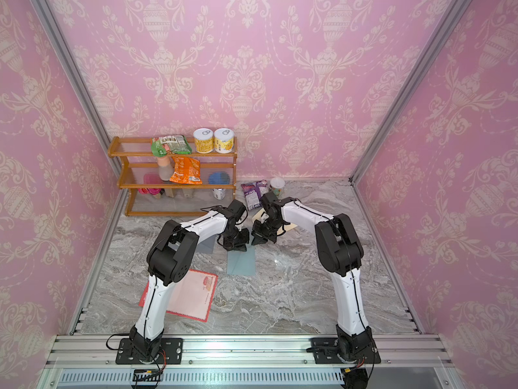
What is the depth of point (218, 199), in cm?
111.5
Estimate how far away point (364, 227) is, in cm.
105.0
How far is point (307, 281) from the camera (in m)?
0.898
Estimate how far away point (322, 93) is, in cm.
91.1
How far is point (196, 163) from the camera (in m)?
1.047
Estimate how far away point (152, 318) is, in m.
0.620
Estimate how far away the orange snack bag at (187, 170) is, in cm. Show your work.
Opposite edges: (173, 170), (201, 170)
True size ≈ 11.7 cm
Size in the image = 201 − 173 = 28 px
Focal length ≈ 240 px
Depth = focal length × true size ÷ size in the image = 240 × 11.7 ÷ 28 = 100.3 cm
